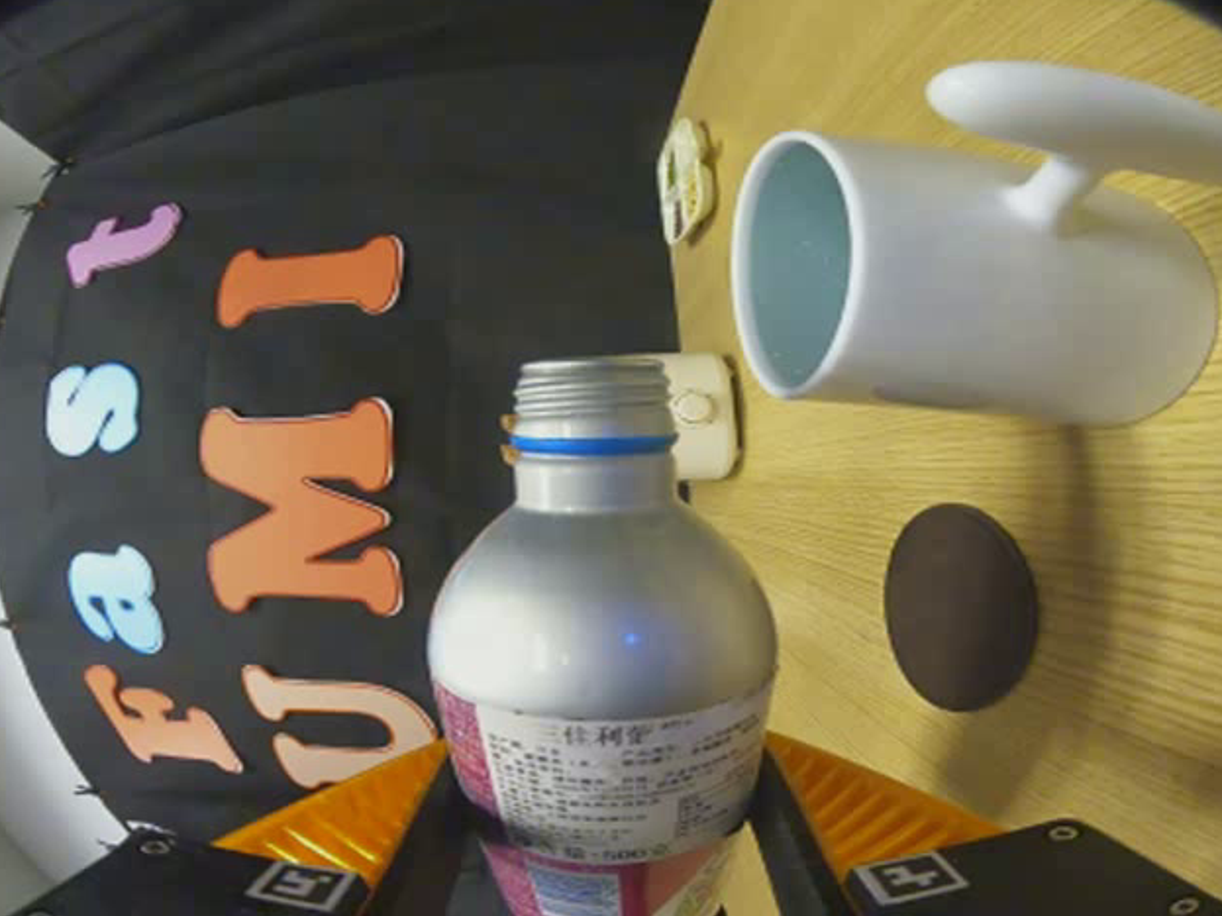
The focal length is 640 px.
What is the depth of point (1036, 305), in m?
0.082
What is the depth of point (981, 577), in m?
0.175
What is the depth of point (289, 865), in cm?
7.5
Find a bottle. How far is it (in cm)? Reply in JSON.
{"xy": [603, 648], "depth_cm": 9.4}
